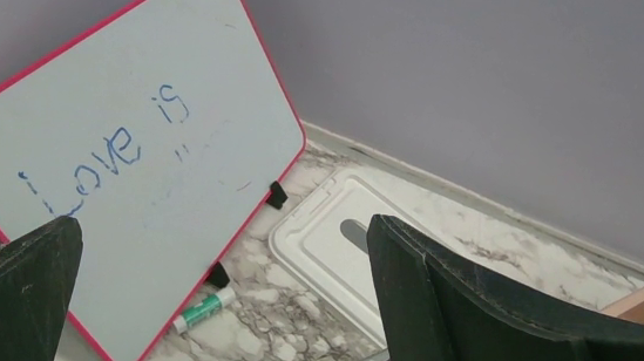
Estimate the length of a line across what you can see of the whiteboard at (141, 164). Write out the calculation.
Physical span ≈ 29.2 cm
Opposite edges: (67, 44), (207, 270)
Apparent span = √((207 − 67)² + (270 − 44)²) = 266 px
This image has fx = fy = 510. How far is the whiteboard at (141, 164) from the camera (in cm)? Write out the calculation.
Depth = focal length × physical span / apparent span = 510 × 29.2 / 266 = 56.0 cm
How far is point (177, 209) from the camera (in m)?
0.569
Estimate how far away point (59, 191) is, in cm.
46.6
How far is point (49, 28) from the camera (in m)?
0.497
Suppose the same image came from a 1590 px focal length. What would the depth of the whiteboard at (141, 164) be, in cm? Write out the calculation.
Depth = focal length × physical span / apparent span = 1590 × 29.2 / 266 = 174.5 cm
